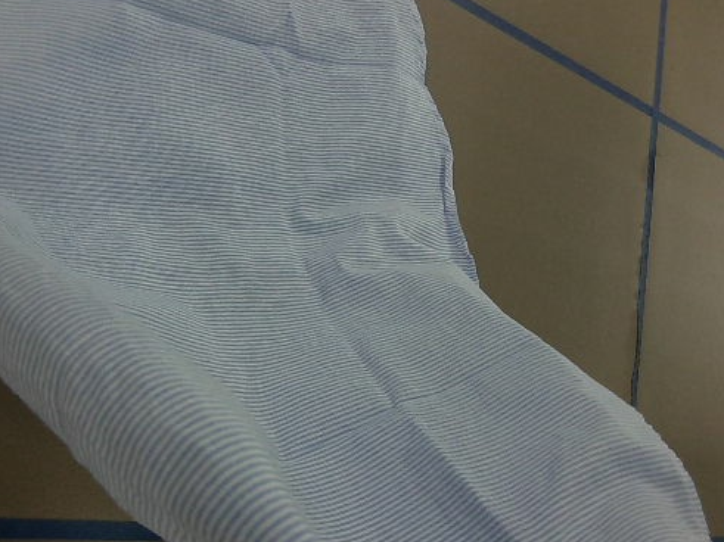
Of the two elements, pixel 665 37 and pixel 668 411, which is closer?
pixel 668 411

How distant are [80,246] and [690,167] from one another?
1.941ft

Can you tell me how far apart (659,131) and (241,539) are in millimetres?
614

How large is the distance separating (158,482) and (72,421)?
3.7cm

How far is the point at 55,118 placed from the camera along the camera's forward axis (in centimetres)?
34.8

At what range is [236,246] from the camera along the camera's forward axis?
395 millimetres

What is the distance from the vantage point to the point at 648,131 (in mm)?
655

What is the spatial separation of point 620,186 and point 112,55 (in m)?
0.45

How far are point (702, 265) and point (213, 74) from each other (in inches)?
20.77

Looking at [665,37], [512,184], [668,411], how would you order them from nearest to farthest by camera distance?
[512,184] < [668,411] < [665,37]

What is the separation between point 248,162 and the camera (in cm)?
40.9

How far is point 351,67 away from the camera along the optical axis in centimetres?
45.8

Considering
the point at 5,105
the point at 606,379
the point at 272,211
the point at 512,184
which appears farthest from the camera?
the point at 606,379

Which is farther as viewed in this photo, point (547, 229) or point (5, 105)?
point (547, 229)

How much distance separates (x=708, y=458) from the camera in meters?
0.67

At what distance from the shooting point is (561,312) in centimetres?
56.5

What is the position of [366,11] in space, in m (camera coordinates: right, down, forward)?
(0.003, -0.175, 0.466)

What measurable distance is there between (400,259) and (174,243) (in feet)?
0.49

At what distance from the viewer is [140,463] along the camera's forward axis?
0.644ft

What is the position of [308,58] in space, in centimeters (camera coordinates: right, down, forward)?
(-3.4, -13.6, 44.0)

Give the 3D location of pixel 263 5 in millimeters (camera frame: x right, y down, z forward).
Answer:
(-61, -163, 423)

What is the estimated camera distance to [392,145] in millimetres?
474

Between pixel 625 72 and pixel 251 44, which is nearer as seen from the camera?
pixel 251 44
